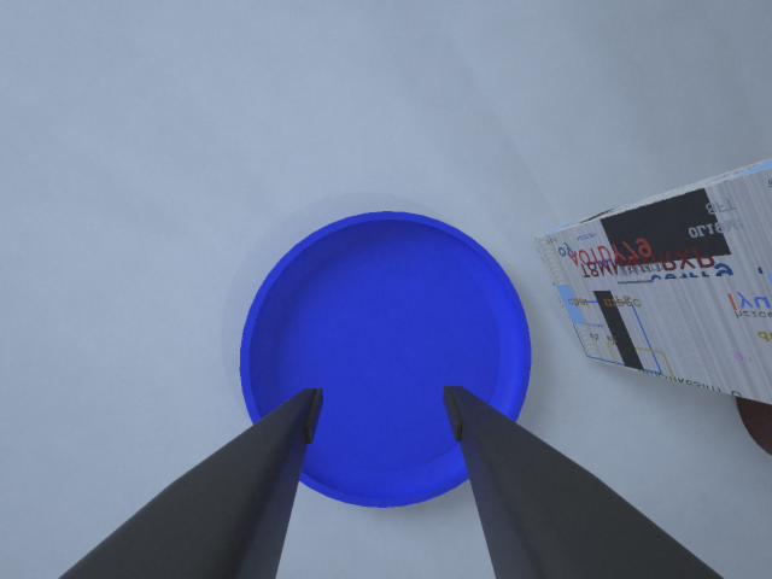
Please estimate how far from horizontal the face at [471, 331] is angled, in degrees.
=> 0 deg
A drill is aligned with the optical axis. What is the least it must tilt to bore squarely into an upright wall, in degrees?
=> 82 deg
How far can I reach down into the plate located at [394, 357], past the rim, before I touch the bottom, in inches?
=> 0.3 inches
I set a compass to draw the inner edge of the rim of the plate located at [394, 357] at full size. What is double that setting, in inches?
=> 4.8 inches
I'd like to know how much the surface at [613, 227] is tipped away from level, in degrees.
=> 90 deg
